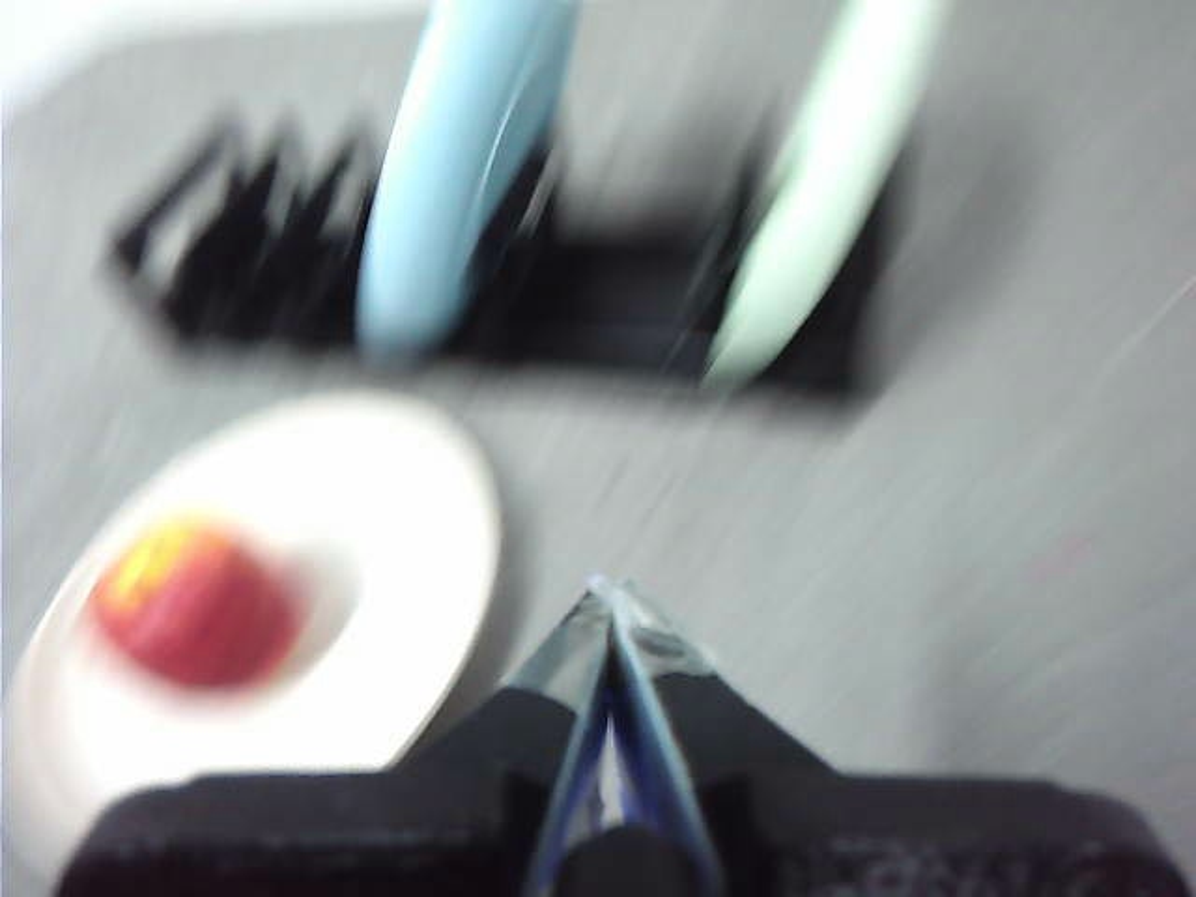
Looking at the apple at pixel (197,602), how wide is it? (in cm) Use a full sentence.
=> The physical width of the apple at pixel (197,602) comes out to 7.2 cm.
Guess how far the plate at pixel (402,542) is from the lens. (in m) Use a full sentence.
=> The depth of the plate at pixel (402,542) is 0.375 m.
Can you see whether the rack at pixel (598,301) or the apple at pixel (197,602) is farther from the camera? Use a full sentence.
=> Checking the rack at pixel (598,301) against the apple at pixel (197,602), the farther from the camera turns out to be the rack.
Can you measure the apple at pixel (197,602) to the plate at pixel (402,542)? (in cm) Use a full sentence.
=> Measured point to point, the apple at pixel (197,602) and the plate at pixel (402,542) are 9.0 cm apart.
